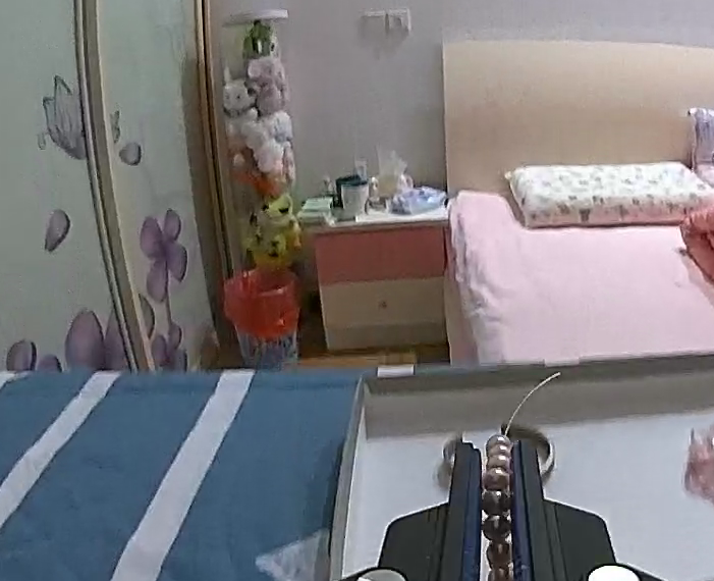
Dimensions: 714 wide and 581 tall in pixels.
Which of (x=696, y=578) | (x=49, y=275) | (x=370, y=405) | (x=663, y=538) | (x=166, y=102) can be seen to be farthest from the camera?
(x=166, y=102)

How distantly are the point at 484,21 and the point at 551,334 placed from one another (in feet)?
4.572

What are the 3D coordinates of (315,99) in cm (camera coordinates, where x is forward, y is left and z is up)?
(224.7, 17.2, 69.6)

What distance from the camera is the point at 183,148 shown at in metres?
2.058

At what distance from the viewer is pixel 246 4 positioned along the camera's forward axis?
2152mm

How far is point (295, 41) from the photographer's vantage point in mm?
2182

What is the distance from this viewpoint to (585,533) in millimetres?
86

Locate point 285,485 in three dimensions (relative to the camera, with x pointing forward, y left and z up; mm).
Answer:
(366, 46, -116)

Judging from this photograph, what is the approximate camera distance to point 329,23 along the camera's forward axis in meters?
2.154

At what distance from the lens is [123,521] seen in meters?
0.342

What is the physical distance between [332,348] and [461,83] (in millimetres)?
1035

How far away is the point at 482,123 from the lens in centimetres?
215.1

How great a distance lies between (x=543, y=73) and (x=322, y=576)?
211.6 centimetres

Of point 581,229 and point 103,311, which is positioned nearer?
point 103,311

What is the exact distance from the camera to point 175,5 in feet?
6.297

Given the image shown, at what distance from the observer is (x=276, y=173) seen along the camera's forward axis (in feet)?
7.057

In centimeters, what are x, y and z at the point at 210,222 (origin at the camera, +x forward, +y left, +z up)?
(230.9, 55.5, 25.0)

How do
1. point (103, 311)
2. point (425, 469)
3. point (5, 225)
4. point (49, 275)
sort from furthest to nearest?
point (103, 311), point (49, 275), point (5, 225), point (425, 469)

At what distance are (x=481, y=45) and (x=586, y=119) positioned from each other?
18.35 inches

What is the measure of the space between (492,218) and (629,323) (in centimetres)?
80.3

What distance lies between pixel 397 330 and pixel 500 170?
67.9 cm

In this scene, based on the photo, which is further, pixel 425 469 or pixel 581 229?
pixel 581 229

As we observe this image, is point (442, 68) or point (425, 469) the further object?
point (442, 68)
